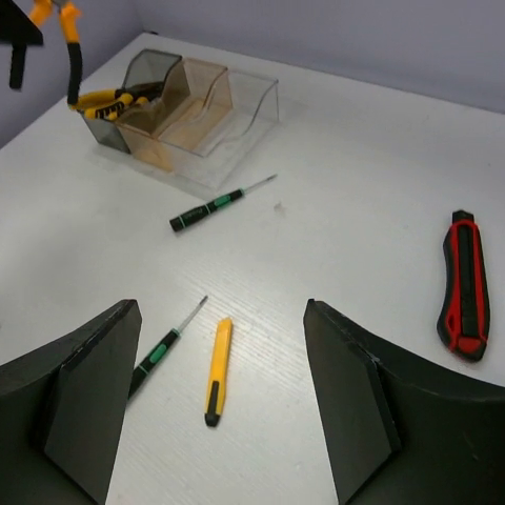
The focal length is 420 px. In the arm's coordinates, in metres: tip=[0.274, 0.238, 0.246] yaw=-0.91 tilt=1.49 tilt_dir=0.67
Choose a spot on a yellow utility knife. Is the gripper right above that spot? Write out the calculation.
Yellow utility knife: at (218, 370)
Where the gripper would land: (279, 446)
Error right in the picture ≈ -0.050 m
Error up in the picture ≈ 0.066 m
Picture right, in the arm's axes = (cos(yaw), sin(yaw)) = (cos(-0.91), sin(-0.91)) = (0.614, -0.790)
Picture up, in the arm's axes = (-sin(yaw), cos(yaw)) = (0.790, 0.614)
Move = error right * picture right + error up * picture up = -0.050 * (0.614, -0.790) + 0.066 * (0.790, 0.614) = (0.021, 0.080) m
New position = tip + move = (0.274, 0.238) + (0.021, 0.080) = (0.295, 0.318) m
Distance to move = sqrt(0.021^2 + 0.080^2) = 0.083 m
Lined up (within 0.02 m)? 0.083 >= 0.02, so no
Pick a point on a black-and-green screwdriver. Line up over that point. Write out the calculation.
Black-and-green screwdriver: at (162, 352)
Where the gripper would land: (279, 446)
Error right in the picture ≈ -0.106 m
Error up in the picture ≈ 0.087 m
Picture right, in the arm's axes = (cos(yaw), sin(yaw)) = (cos(-0.91), sin(-0.91)) = (0.614, -0.790)
Picture up, in the arm's axes = (-sin(yaw), cos(yaw)) = (0.790, 0.614)
Move = error right * picture right + error up * picture up = -0.106 * (0.614, -0.790) + 0.087 * (0.790, 0.614) = (0.004, 0.137) m
New position = tip + move = (0.274, 0.238) + (0.004, 0.137) = (0.278, 0.375) m
Distance to move = sqrt(0.004^2 + 0.137^2) = 0.137 m
Already lined up (within 0.02 m)? 0.137 >= 0.02, so no
